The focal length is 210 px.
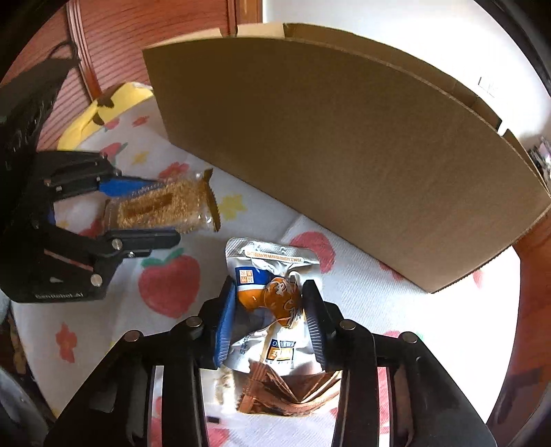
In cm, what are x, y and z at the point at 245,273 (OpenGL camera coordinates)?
(-1.4, -2.4, -11.1)

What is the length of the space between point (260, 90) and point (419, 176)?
7.7cm

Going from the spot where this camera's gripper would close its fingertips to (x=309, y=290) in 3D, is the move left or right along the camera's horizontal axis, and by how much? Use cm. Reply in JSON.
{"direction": "right", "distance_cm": 1.8}

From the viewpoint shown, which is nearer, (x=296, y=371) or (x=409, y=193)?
(x=409, y=193)

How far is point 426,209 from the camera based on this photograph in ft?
0.246

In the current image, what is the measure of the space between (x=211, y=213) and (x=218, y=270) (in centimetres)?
3.8

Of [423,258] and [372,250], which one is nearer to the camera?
[423,258]

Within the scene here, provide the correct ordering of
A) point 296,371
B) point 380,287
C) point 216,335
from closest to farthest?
point 216,335
point 296,371
point 380,287

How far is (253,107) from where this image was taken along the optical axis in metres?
0.094

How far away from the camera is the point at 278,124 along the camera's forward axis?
94 mm

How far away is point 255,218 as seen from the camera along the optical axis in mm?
156

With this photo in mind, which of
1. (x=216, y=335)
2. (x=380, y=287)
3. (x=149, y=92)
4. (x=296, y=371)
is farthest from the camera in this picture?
(x=149, y=92)

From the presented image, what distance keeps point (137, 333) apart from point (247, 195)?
0.128 meters

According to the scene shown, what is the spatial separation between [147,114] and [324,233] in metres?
0.318

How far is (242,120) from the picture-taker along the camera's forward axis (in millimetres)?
107

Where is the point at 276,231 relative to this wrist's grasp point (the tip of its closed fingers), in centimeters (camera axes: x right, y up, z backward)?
(0.3, 3.4, -2.1)

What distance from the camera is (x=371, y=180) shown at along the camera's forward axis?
0.284ft

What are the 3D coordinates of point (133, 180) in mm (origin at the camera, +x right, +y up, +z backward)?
(-118, 41, -152)

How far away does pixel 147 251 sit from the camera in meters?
0.121

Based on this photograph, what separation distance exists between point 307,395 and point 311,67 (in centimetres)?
15.0

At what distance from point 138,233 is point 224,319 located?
0.077 metres

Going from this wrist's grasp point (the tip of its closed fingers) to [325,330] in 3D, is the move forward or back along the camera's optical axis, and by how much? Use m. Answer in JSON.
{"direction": "back", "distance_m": 0.055}

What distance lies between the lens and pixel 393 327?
112 mm

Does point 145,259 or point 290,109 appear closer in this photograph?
point 290,109

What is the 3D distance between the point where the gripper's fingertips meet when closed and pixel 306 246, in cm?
3.7

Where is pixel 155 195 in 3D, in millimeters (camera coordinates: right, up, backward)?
(-81, 23, -132)

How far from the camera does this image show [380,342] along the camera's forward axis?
0.065 meters
